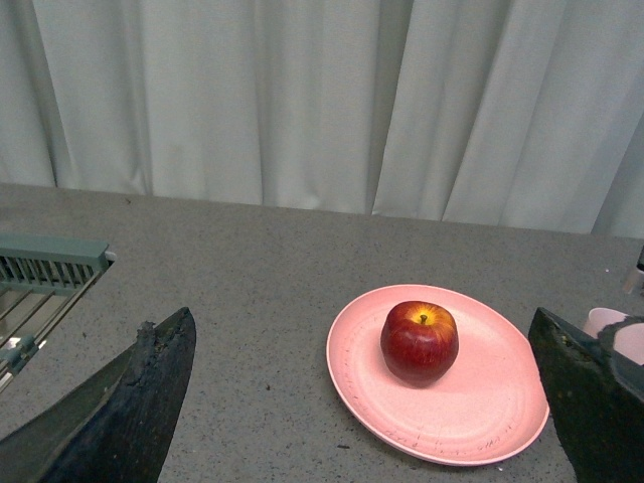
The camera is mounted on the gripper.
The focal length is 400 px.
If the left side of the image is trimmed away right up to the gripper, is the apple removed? No.
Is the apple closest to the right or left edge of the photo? Right.
